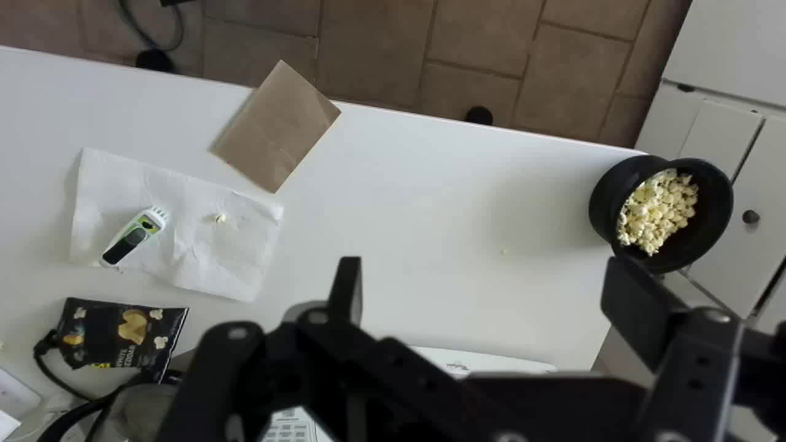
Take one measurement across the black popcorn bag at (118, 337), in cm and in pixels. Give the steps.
Real size ≈ 9.4 cm
Edge pixels: (114, 366), (124, 304)
Apparent size = √((124 - 114)² + (366 - 304)²) = 63 px
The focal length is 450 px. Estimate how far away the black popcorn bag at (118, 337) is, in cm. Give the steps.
Depth = focal length · real size / apparent size = 450 · 9.4 / 63 = 67.1 cm
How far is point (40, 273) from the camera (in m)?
0.69
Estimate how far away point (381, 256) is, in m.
0.73
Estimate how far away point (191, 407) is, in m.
0.08
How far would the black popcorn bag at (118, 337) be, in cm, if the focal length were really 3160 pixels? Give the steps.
Depth = focal length · real size / apparent size = 3160 · 9.4 / 63 = 471.5 cm
